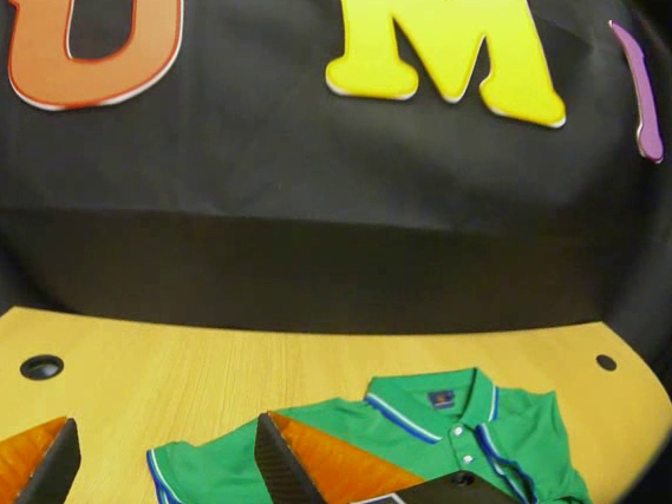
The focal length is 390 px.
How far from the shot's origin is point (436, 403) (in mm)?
374

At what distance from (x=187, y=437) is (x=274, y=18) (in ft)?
1.700

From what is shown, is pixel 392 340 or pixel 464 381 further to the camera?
pixel 392 340

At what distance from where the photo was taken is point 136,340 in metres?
0.400

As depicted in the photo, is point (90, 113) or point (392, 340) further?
point (392, 340)

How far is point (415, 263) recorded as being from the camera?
1.518 ft

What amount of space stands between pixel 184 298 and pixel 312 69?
13.94 inches

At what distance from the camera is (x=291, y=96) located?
0.397 m

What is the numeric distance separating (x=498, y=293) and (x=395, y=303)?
0.162 m

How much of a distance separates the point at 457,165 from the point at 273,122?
0.222 meters

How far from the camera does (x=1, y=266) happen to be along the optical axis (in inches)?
15.18

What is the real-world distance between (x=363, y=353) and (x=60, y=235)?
0.422m

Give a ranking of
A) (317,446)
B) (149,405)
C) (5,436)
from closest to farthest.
(317,446), (5,436), (149,405)

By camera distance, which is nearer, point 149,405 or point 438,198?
point 149,405

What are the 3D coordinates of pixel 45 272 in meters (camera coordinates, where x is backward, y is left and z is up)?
(-0.393, 0.382, -0.029)

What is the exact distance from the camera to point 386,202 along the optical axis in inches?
16.95

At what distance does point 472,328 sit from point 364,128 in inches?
13.41

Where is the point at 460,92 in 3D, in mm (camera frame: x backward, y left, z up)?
(-410, -172, 209)

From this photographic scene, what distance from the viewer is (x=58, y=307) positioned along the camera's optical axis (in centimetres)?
42.0

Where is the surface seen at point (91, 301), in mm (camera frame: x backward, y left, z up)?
(-421, 321, -77)

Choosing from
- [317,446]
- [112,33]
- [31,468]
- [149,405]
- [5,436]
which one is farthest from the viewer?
[112,33]

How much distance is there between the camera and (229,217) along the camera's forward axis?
0.406 m

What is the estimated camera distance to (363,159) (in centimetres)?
41.9
